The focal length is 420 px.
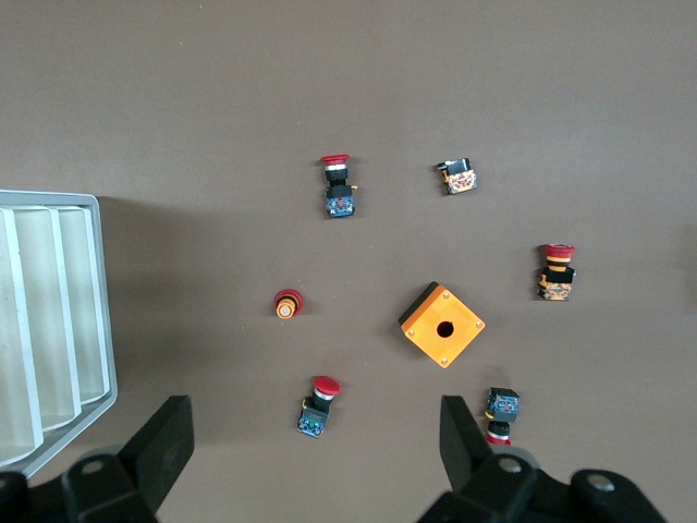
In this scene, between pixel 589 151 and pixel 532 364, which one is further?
pixel 532 364

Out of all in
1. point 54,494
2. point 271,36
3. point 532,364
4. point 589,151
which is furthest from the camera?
point 532,364

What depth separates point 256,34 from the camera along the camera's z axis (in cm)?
53.1

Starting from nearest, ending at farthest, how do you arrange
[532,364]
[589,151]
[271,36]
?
[271,36]
[589,151]
[532,364]

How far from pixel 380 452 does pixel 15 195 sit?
0.547 meters

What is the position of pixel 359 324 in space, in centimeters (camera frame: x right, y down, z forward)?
(1.1, 8.0, 59.0)

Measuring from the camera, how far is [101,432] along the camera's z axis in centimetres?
59.7

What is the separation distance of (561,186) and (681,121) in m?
0.183

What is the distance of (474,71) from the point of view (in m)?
0.548

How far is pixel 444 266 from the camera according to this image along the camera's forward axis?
58.3 centimetres

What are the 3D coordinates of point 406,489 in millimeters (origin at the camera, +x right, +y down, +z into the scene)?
(82, 334, 629)

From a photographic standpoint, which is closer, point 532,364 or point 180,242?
point 180,242

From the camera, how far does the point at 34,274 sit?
457mm

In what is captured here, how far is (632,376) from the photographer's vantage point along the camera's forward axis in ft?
2.026

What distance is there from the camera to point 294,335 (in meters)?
0.589

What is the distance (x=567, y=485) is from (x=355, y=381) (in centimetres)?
51.0

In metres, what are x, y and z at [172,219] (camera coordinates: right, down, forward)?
(-0.238, -0.063, 0.560)

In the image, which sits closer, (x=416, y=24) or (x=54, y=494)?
(x=54, y=494)

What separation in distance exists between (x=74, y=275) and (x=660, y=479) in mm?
885

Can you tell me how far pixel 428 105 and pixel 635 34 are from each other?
0.287 meters

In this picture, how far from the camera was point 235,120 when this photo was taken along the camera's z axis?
0.545 metres

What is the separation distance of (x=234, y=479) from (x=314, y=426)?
0.515 feet

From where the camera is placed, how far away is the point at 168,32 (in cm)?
52.7
